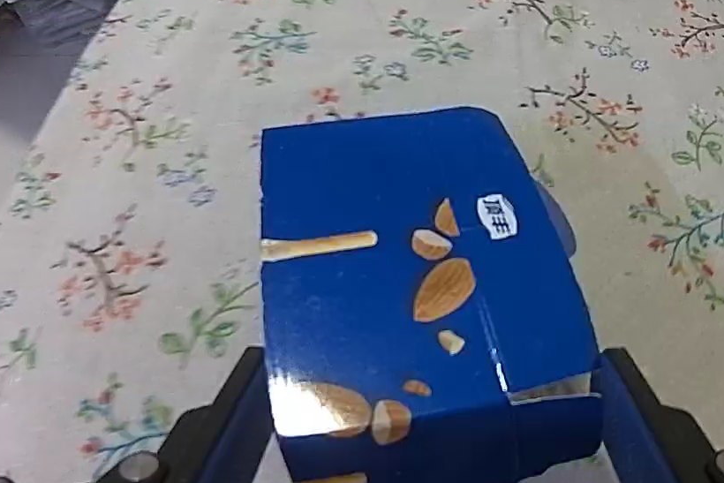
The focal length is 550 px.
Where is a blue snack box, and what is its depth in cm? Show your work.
Position in the image: (429, 335)
Opposite edges: (264, 331), (579, 289)
Apparent size = √((579 − 264)² + (331 − 289)²) = 318 px
True size ≈ 6.9 cm
Depth = focal length × true size ÷ apparent size = 550 × 6.9 ÷ 318 = 11.9 cm
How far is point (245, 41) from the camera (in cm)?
26.2
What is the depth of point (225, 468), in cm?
8.1
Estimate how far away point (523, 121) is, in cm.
22.9
